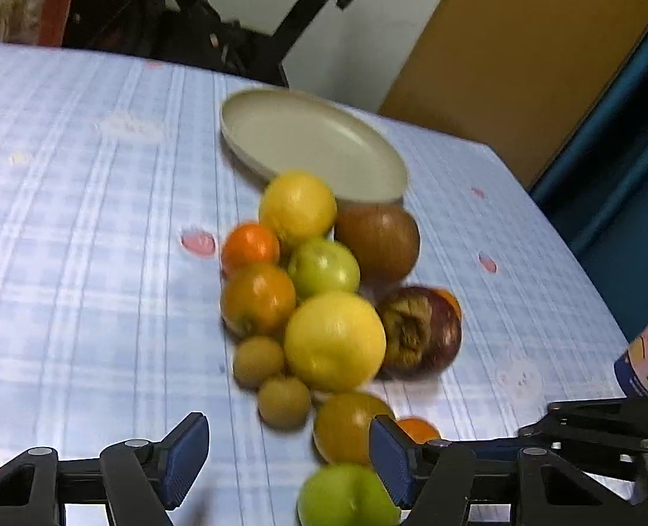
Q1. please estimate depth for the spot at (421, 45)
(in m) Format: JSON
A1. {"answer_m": 0.651}

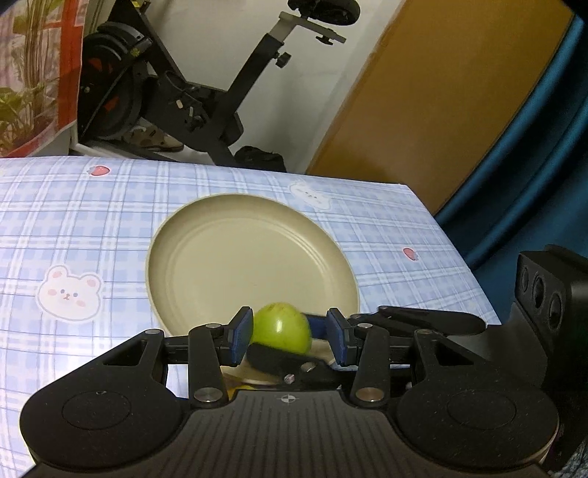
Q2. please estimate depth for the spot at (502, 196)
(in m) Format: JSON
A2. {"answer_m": 0.457}

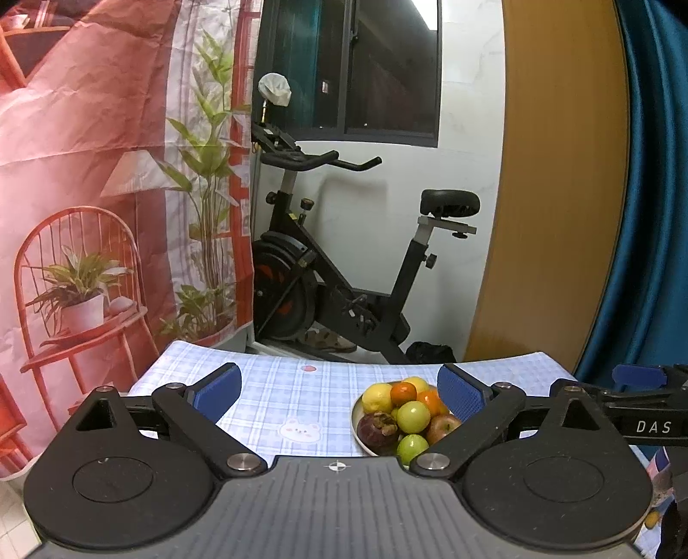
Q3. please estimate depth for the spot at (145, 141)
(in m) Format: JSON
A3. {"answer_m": 0.707}

